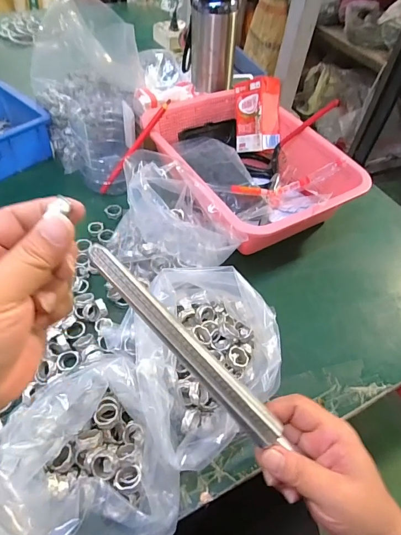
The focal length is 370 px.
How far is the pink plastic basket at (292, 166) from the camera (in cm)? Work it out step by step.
Edges: (201, 94), (307, 229)
Physical span ≈ 25.3 cm
Apparent span = √((307 - 201)² + (229 - 94)²) = 172 px
Depth = focal length × physical span / apparent span = 370 × 25.3 / 172 = 54.4 cm
